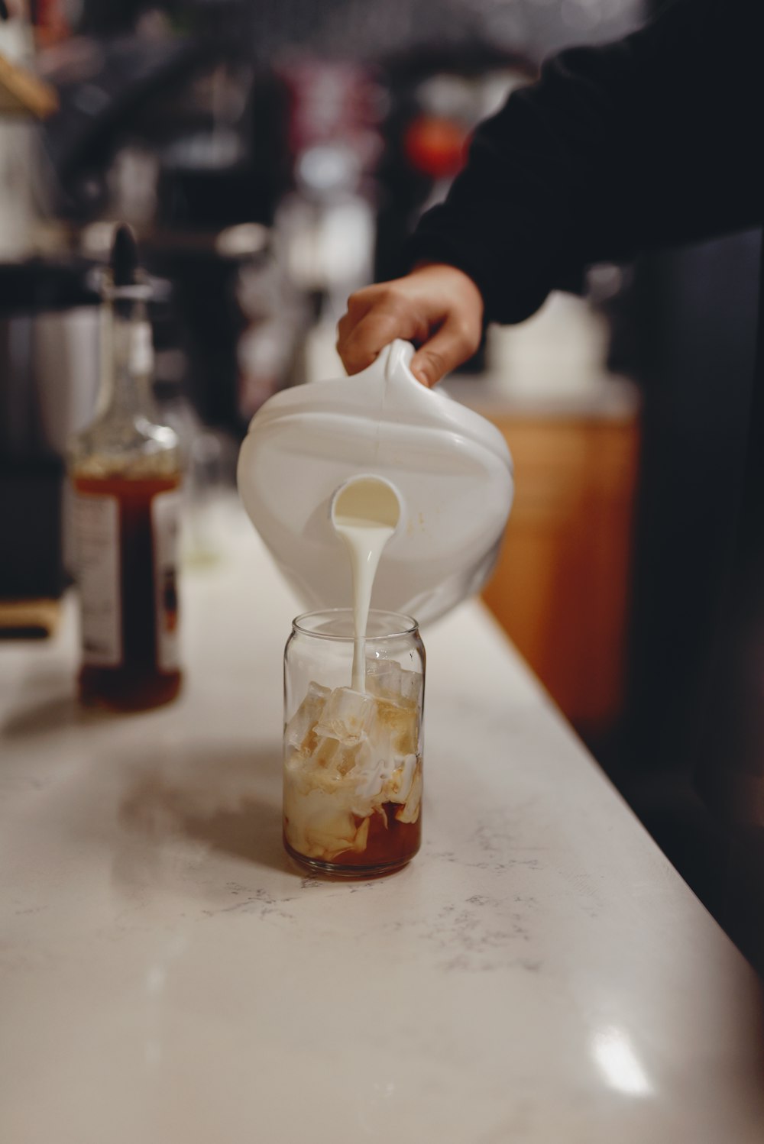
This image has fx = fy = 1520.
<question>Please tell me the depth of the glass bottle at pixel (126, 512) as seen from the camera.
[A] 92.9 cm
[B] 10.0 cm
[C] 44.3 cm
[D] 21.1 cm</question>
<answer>A</answer>
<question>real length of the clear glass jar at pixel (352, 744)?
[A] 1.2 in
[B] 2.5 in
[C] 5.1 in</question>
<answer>C</answer>
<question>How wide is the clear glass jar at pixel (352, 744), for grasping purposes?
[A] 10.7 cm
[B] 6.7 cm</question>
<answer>B</answer>
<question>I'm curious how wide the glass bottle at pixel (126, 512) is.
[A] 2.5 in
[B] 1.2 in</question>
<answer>A</answer>
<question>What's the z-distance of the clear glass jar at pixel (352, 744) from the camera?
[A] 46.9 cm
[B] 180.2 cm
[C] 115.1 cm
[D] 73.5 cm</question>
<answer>D</answer>
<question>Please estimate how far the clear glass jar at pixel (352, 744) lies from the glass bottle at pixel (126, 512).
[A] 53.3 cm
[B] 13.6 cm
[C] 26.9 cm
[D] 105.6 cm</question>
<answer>C</answer>
